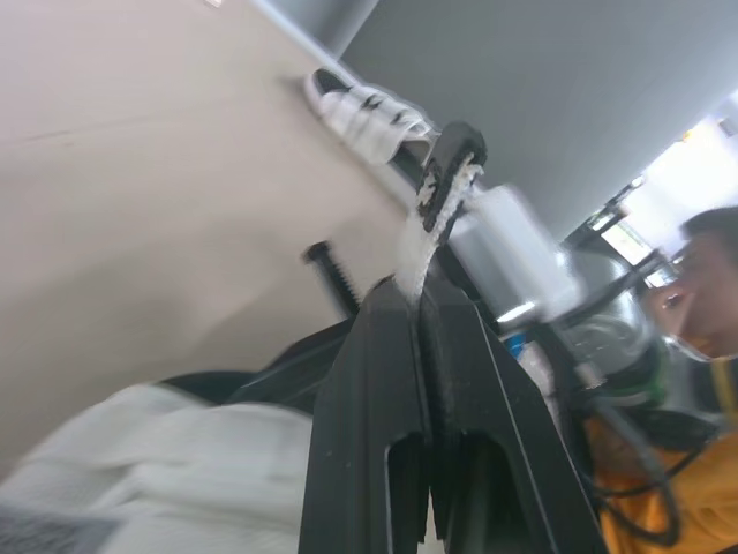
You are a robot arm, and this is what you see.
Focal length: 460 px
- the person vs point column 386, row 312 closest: Point column 386, row 312
